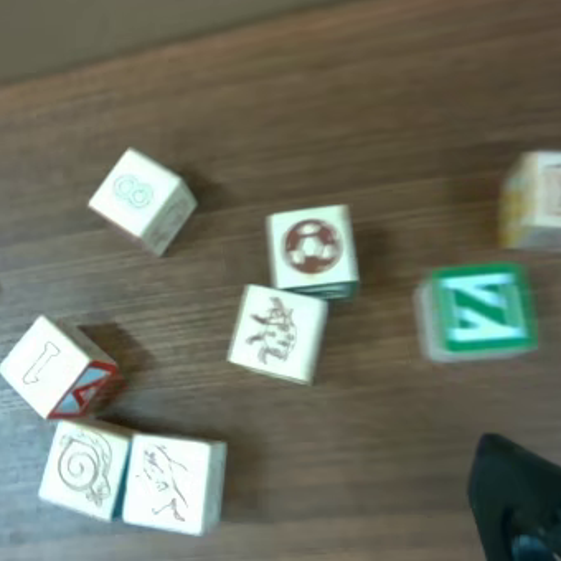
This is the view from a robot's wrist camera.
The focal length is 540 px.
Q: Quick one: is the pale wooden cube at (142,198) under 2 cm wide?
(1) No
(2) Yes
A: 1
